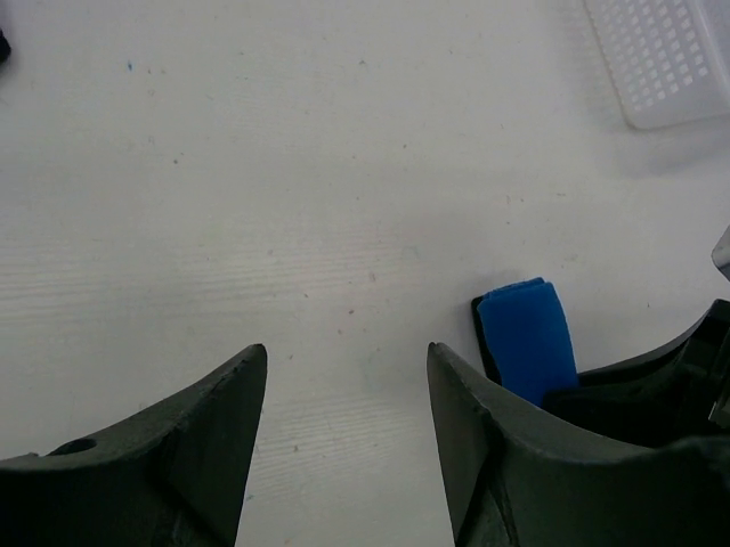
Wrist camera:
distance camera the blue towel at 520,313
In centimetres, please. 29.6 centimetres
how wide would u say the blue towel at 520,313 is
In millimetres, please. 53 millimetres
